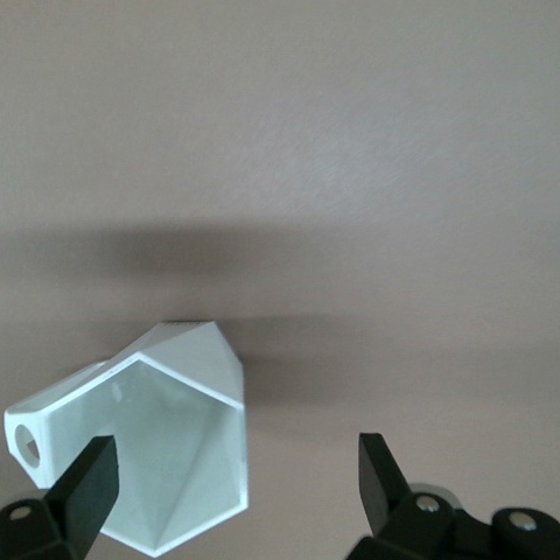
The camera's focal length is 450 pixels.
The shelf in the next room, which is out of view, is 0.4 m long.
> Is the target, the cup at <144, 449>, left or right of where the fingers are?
left
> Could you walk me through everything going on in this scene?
A pale, faceted, hollow object with a round hole near one corner sits at the lower left against a plain greyish-beige surface. Black gripper parts with metal screws poke in from the bottom edge, one of them overlapping the pale object. Soft, blurry shadows stretch across the surface behind it.
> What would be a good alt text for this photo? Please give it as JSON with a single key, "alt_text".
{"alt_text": "A white faceted hollow object beside black gripper fingers against a plain beige-grey surface"}
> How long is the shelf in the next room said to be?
0.4 m
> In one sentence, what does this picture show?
It shows a white, angular, open-sided object with a round hole in it, next to the black fingers of a gripper, against a plain greyish-beige background.
